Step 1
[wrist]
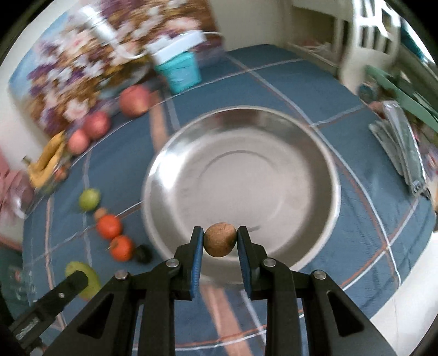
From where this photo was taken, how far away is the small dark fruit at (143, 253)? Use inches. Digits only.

7.1

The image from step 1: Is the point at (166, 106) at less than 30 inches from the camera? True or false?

true

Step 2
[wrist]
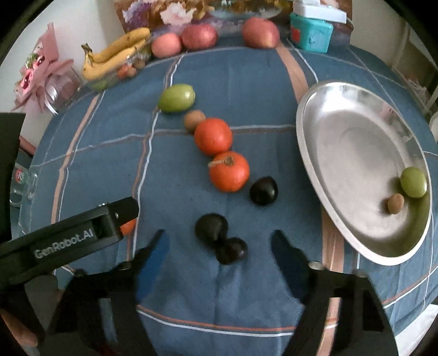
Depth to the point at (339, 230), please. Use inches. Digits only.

3.9

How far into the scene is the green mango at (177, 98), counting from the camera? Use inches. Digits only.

7.2

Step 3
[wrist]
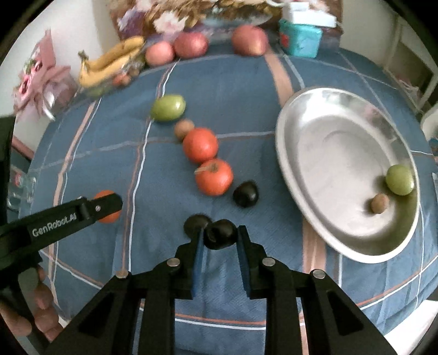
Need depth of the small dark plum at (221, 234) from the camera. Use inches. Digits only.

4.3

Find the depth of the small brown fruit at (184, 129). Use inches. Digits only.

7.5

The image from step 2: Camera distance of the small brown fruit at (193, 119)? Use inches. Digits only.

6.9

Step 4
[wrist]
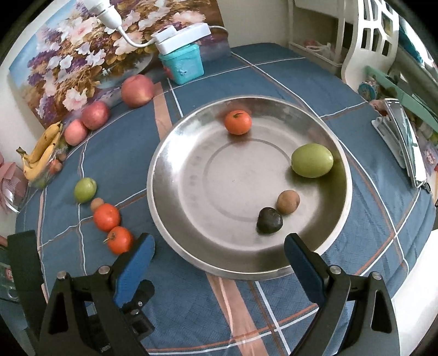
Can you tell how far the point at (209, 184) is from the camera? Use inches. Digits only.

7.9

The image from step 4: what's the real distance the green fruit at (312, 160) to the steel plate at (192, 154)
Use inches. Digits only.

6.0

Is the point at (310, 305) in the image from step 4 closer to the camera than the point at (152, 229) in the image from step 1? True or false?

true

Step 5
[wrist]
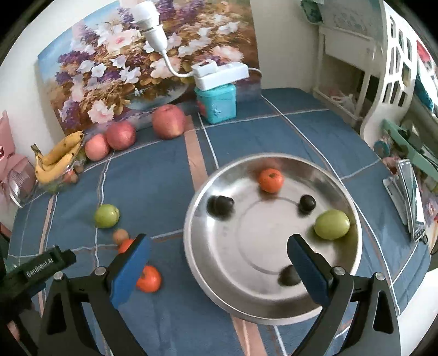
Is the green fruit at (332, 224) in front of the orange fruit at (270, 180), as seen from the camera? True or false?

true

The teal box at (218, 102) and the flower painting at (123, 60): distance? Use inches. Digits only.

10.2

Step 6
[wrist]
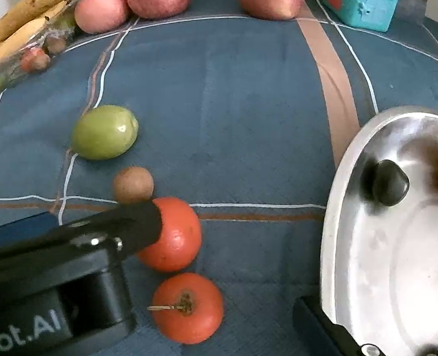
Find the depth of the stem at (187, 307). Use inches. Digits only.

4.0

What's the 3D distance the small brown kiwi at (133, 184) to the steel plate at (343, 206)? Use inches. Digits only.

4.5

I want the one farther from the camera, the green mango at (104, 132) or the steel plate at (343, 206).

green mango

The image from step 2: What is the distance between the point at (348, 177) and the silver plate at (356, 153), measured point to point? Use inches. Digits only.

1.5

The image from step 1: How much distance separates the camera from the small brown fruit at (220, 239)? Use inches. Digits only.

4.4

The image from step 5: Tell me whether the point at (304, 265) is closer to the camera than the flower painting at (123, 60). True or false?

true

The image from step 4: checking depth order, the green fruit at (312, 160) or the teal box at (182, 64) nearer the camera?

green fruit

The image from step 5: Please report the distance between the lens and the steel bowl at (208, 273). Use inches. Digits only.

6.6

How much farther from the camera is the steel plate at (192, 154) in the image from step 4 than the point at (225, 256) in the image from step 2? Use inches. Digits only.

3.9

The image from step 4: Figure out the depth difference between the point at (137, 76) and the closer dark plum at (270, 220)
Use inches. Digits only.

4.5

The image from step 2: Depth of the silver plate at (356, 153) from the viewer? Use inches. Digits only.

5.8

